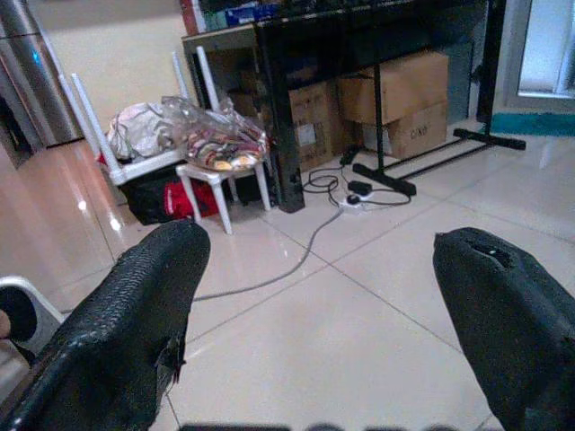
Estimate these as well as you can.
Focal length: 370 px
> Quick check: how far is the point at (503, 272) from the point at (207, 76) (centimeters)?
approx. 151.0cm
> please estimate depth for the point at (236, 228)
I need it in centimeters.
approx. 138.1cm
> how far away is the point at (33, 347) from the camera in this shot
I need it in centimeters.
approx. 88.9cm
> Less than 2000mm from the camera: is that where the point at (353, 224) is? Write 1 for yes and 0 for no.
1
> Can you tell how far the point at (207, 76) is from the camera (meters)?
approx. 1.428m
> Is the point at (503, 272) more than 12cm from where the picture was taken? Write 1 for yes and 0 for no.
0
